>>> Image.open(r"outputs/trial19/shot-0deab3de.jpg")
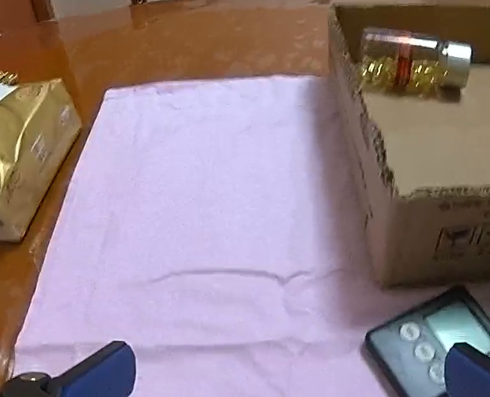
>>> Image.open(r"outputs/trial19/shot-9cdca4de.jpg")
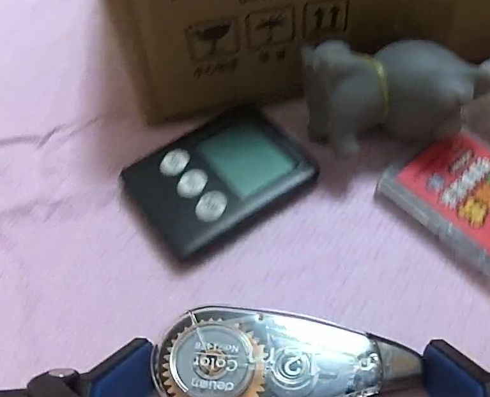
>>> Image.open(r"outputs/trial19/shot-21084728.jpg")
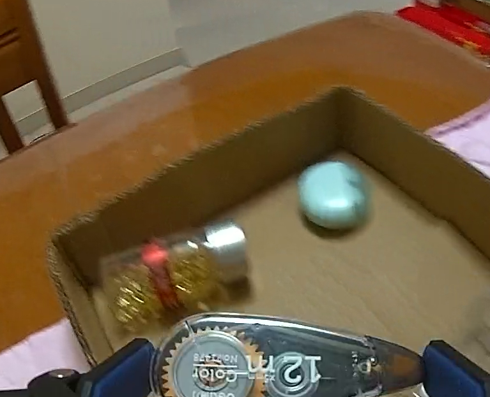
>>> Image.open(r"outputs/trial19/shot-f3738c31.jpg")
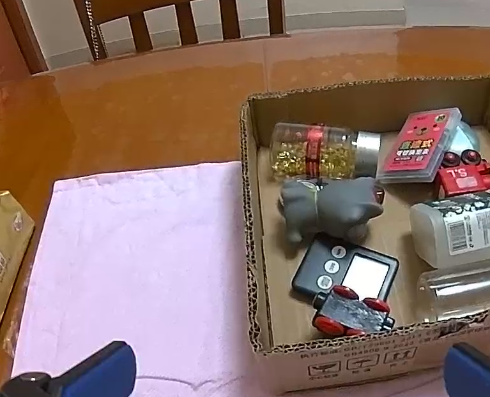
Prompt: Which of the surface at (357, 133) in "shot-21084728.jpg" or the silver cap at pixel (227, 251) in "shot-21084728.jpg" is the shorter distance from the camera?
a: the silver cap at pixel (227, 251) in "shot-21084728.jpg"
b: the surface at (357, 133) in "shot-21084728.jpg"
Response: a

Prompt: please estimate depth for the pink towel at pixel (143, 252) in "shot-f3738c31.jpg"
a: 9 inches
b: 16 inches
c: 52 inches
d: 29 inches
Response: b

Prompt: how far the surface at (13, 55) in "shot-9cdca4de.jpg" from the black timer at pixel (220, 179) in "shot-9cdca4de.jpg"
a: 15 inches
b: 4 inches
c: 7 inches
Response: c

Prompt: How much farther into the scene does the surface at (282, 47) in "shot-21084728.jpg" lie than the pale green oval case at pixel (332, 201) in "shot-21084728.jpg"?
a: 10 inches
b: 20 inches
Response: a

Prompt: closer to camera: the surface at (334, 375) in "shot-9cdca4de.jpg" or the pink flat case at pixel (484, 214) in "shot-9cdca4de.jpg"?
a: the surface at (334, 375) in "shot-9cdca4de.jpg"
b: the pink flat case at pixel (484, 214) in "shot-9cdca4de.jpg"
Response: a

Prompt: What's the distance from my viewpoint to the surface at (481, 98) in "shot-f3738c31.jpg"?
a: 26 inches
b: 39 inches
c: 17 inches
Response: c

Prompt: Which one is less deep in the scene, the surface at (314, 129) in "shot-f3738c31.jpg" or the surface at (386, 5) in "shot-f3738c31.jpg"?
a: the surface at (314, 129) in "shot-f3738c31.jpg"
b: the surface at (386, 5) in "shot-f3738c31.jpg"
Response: a

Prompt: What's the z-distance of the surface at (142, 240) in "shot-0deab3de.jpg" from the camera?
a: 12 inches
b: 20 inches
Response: a

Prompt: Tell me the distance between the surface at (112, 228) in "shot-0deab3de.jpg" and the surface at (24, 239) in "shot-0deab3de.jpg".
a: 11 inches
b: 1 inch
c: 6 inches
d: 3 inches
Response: d

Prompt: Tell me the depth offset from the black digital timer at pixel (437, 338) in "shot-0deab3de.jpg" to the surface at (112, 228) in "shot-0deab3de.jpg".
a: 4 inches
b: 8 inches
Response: a

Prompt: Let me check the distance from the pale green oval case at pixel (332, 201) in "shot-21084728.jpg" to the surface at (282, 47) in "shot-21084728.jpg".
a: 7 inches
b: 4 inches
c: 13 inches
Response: c

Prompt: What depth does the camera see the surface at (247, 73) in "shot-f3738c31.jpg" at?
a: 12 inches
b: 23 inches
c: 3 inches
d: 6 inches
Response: b

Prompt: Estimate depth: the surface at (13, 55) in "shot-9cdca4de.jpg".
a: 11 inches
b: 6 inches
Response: a

